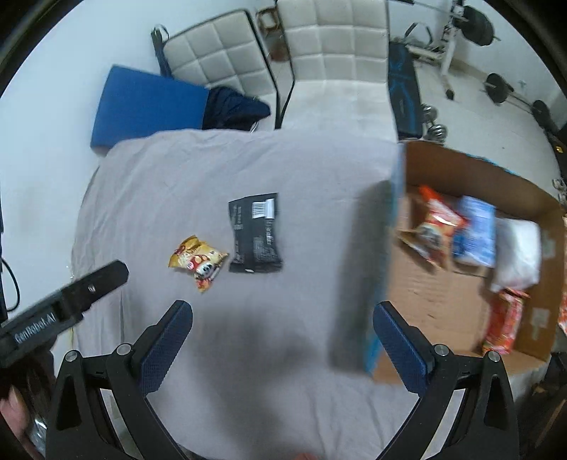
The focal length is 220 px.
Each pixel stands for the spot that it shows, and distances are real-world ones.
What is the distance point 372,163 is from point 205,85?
2.764ft

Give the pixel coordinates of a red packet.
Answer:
(503, 324)

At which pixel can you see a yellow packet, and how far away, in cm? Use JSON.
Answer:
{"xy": [197, 261], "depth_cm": 31.6}

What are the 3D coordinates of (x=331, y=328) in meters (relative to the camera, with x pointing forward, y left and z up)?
(0.285, -0.070, -0.123)

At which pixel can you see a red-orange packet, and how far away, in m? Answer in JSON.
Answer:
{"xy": [434, 226], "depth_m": 0.223}

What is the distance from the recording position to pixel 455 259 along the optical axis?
0.246 meters

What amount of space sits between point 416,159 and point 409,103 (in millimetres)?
1156

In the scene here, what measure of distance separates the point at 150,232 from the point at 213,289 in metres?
0.195

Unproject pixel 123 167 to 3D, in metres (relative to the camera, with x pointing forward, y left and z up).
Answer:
(0.446, 0.420, 0.193)

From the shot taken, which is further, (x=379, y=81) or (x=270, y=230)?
(x=379, y=81)

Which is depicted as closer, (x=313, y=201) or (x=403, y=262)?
(x=403, y=262)

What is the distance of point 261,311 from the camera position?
1.031 feet

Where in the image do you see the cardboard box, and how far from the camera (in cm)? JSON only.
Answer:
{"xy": [461, 283], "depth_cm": 24.6}

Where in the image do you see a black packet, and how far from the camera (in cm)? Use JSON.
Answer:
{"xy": [256, 234], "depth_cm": 32.1}

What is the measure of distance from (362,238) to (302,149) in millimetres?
176

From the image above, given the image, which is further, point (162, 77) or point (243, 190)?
point (162, 77)

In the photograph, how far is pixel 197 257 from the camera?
31.7cm

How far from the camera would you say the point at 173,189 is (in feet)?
1.305

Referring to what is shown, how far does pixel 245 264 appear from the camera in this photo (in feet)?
1.068

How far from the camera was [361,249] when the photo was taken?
0.967ft

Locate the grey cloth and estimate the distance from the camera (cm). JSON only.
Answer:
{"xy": [213, 170], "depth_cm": 38.2}

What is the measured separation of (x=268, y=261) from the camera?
1.032 ft

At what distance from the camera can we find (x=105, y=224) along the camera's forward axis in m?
0.433
